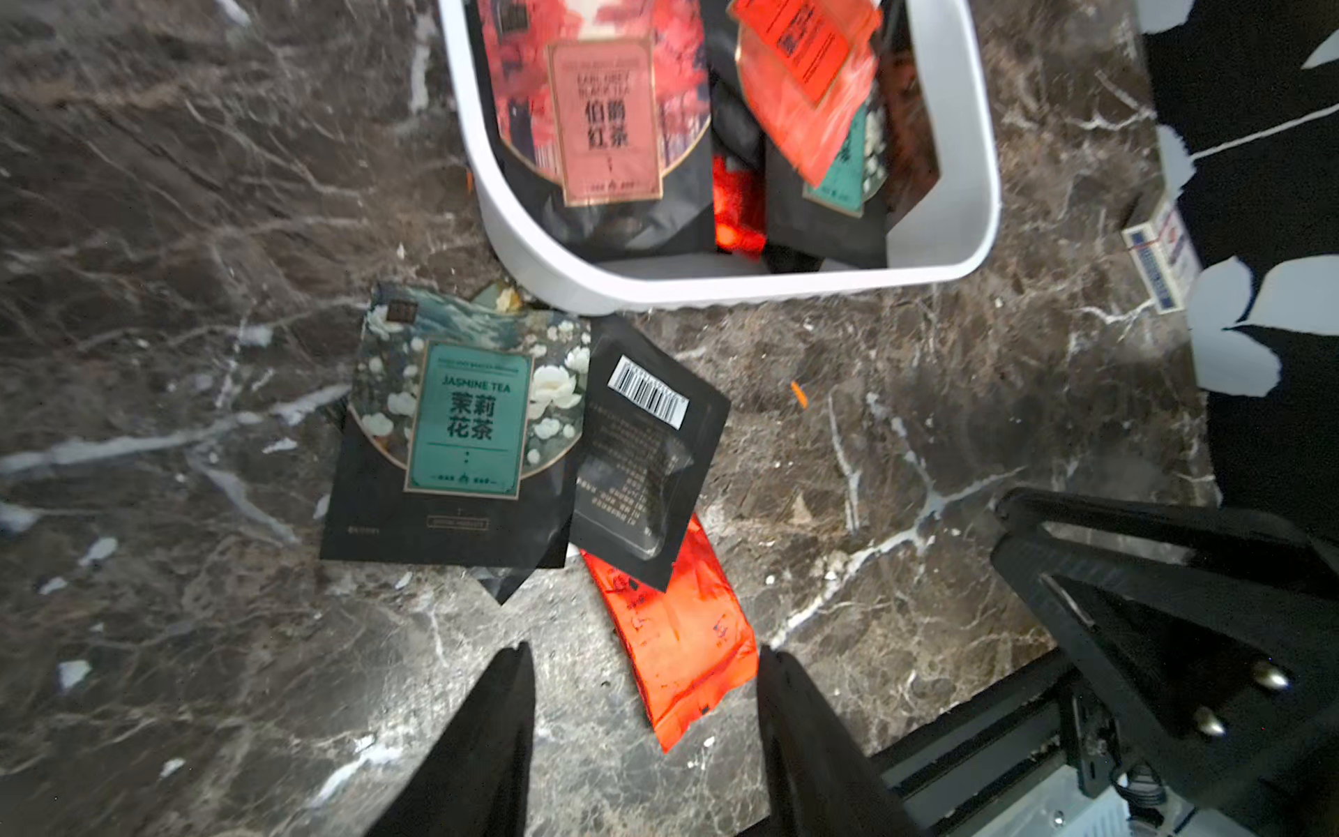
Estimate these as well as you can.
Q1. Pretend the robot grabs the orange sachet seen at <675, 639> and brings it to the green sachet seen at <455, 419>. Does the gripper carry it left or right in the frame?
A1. left

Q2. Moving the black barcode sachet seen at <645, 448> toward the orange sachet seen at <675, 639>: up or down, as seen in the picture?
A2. down

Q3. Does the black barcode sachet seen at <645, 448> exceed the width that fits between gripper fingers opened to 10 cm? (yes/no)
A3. no

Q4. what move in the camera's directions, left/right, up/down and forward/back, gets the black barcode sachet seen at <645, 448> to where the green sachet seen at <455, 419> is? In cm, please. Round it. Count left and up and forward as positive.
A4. 6, 1, -3

